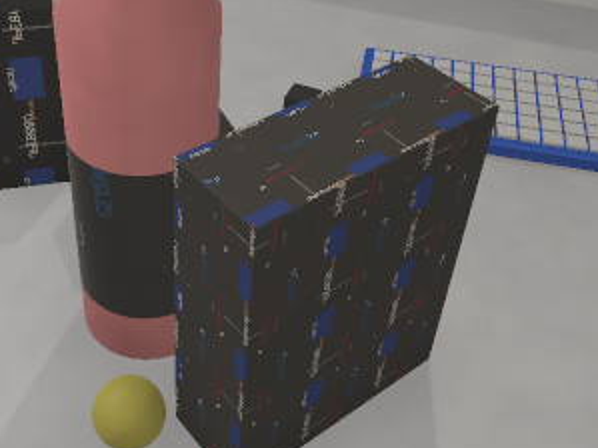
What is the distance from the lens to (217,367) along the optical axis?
0.439m

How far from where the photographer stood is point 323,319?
0.438m

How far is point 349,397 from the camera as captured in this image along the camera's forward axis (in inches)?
20.39

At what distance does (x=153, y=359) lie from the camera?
0.548m

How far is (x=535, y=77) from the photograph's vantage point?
814mm

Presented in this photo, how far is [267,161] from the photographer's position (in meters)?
0.384

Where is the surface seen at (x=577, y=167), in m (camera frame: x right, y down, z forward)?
(0.230, -0.050, 0.733)

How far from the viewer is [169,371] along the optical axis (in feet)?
1.781

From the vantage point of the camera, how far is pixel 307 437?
1.673 ft

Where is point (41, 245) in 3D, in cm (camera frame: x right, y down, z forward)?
(-19.3, 1.6, 61.2)

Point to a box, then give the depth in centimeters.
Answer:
(15, 67), 58.0 centimeters
